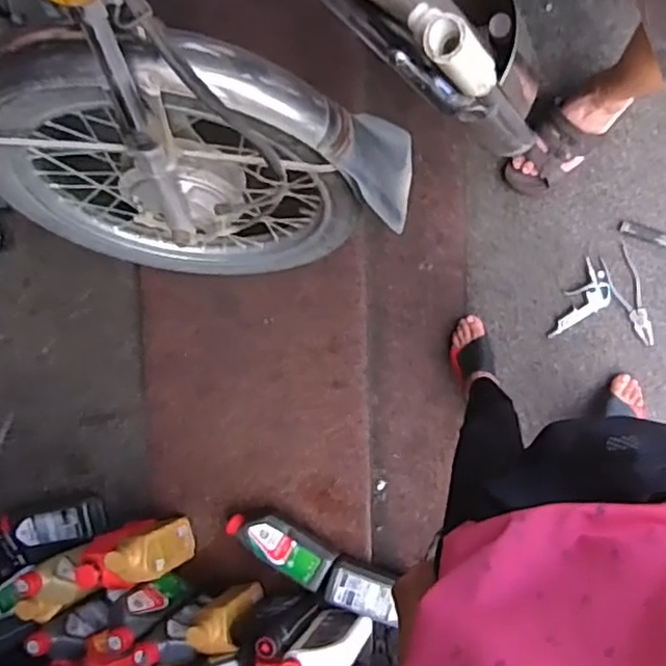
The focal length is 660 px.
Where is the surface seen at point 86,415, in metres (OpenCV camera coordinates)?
(-0.532, 0.194, 1.555)

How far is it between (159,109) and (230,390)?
2.370 ft

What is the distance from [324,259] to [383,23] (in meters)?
0.697

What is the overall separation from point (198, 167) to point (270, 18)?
508mm

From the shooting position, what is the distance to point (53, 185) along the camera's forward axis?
1208mm

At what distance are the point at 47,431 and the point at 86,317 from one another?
27.0cm

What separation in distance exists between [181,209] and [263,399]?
47.8 cm

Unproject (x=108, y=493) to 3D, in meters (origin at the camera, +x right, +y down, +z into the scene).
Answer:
(-0.512, 0.385, 1.607)

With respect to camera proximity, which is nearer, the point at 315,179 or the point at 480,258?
the point at 315,179

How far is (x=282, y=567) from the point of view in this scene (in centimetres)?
133.7

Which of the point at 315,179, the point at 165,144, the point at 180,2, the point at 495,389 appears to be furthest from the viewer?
the point at 180,2

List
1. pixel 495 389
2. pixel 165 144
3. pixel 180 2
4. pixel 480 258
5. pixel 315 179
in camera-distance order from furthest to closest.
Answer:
pixel 180 2 → pixel 480 258 → pixel 495 389 → pixel 315 179 → pixel 165 144

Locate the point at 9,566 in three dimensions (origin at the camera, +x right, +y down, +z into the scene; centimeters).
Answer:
(-73.7, 55.6, 161.7)

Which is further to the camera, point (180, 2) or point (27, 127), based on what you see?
point (180, 2)

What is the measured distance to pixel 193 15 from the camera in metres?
1.451

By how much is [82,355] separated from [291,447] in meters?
0.557

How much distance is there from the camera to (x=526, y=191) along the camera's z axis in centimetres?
126.5

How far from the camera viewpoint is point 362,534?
4.478 feet

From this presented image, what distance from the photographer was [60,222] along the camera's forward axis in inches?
49.77

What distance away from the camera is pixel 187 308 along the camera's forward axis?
1.475m

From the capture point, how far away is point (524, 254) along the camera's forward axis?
1.277 meters

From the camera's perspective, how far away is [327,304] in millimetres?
1388

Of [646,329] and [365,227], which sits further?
[365,227]
